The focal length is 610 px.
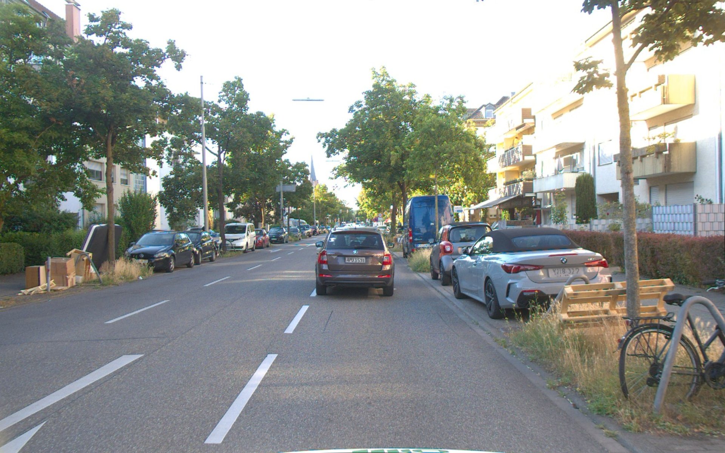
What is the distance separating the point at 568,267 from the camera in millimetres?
9318

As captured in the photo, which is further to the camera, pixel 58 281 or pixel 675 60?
pixel 58 281

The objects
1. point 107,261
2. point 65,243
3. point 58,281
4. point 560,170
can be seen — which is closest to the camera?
point 58,281

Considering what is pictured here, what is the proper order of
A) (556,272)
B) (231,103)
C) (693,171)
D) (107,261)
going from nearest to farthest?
(556,272) → (107,261) → (693,171) → (231,103)

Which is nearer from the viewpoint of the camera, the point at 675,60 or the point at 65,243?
the point at 675,60

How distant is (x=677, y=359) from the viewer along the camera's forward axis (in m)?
4.86

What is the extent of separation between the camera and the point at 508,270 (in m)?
9.46

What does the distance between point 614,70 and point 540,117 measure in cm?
4263

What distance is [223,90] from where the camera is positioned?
34.5 metres

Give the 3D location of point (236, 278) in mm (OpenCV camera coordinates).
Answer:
(-3994, 1606, 18454)

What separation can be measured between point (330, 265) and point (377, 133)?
1017 inches

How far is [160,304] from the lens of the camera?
12583 millimetres

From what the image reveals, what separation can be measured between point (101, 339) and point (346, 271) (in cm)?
502

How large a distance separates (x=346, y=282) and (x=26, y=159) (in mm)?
11401

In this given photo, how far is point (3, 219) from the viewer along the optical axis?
2026cm

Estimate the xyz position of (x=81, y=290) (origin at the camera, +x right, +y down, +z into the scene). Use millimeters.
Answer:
(-7943, 1789, 16889)

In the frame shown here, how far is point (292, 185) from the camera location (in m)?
61.9

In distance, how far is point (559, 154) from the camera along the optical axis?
43030 mm

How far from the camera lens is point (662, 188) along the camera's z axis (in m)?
29.0

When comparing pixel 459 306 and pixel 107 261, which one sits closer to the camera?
pixel 459 306

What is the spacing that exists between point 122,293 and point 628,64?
13.2 m

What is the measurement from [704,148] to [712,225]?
1270 cm

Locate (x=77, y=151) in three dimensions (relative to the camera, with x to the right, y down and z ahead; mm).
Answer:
(-9853, -2289, 20684)
